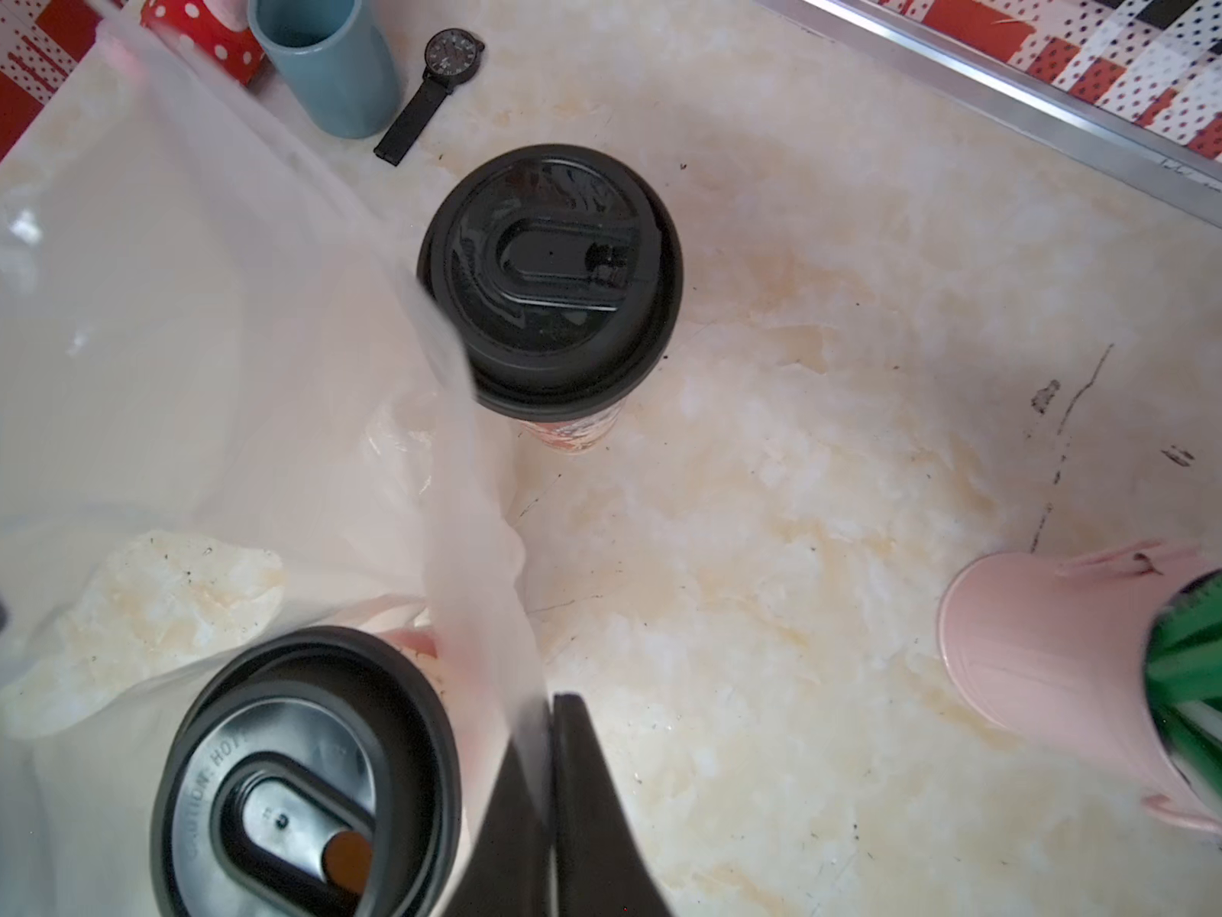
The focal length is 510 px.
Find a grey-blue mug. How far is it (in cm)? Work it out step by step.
Pixel: (355, 68)
Edges: (283, 79), (383, 37)
Apparent span = sqrt((383 - 283)**2 + (79 - 37)**2) = 108 px
Actual span ~ 7.0 cm
Depth = focal length * actual span / apparent span = 510 * 7.0 / 108 = 33.1 cm
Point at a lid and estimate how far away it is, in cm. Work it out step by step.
Pixel: (549, 253)
Edges: (499, 156), (619, 399)
Apparent span = sqrt((619 - 499)**2 + (399 - 156)**2) = 271 px
Actual span ~ 8.3 cm
Depth = focal length * actual span / apparent span = 510 * 8.3 / 271 = 15.6 cm
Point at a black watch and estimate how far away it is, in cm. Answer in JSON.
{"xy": [452, 52], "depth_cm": 38.4}
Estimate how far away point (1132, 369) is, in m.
0.311
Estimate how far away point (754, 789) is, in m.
0.293
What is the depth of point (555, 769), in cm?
8.1
